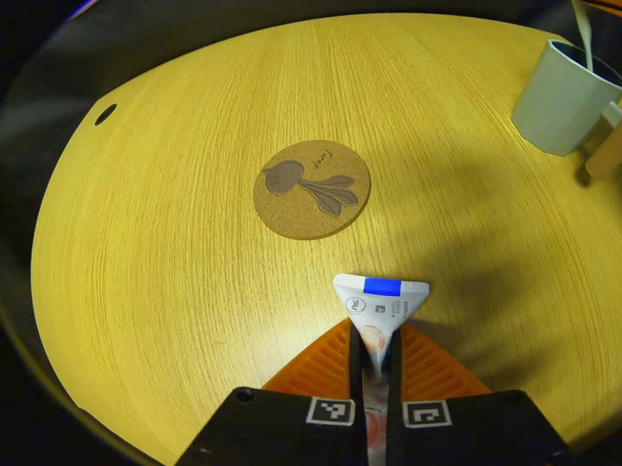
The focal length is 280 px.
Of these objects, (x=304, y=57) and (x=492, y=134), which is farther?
(x=304, y=57)

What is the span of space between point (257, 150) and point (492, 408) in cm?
23.6

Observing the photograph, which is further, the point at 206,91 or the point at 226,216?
the point at 206,91

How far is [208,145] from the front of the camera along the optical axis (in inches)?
9.16

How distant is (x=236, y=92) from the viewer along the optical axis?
264 millimetres

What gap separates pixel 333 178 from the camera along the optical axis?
18.2 centimetres

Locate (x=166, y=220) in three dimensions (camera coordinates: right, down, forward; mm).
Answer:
(-126, -10, 210)

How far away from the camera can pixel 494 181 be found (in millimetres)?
159

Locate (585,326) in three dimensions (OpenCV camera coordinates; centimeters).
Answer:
(18.2, 8.1, 10.4)

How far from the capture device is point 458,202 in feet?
0.526

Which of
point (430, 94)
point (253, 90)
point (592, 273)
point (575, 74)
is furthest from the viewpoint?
point (253, 90)

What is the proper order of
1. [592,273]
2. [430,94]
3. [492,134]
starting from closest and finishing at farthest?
[592,273]
[492,134]
[430,94]

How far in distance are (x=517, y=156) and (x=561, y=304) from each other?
0.138 meters

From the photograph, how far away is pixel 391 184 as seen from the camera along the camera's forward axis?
176 millimetres

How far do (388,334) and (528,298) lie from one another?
99 mm

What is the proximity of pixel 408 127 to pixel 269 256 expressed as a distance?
0.156 m

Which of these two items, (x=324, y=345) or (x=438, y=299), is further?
(x=438, y=299)

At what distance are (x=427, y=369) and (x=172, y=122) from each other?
0.347 metres

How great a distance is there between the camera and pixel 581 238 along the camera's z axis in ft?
0.413

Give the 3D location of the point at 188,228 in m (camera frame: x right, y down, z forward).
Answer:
(-0.099, -0.003, 0.201)

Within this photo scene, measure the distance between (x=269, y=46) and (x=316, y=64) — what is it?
126 millimetres

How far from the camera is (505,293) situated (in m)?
0.131

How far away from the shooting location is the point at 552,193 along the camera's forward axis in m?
0.145
